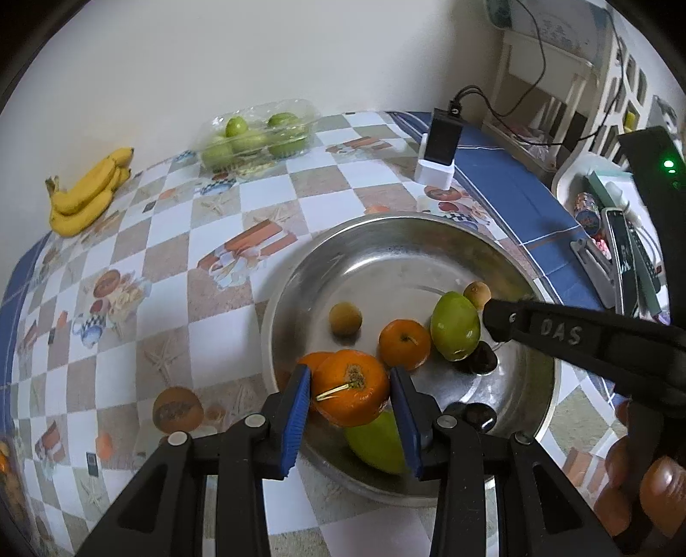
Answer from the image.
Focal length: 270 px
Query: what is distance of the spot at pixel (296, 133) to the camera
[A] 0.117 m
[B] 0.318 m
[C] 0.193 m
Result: [B] 0.318 m
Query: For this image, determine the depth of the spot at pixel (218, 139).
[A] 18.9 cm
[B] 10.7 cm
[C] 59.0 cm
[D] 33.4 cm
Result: [D] 33.4 cm
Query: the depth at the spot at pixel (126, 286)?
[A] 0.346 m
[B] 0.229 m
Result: [B] 0.229 m
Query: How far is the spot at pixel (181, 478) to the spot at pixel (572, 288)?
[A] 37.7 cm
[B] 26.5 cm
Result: [A] 37.7 cm
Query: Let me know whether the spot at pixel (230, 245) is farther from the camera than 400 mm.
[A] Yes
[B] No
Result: [B] No
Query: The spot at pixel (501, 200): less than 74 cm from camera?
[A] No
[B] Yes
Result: [B] Yes
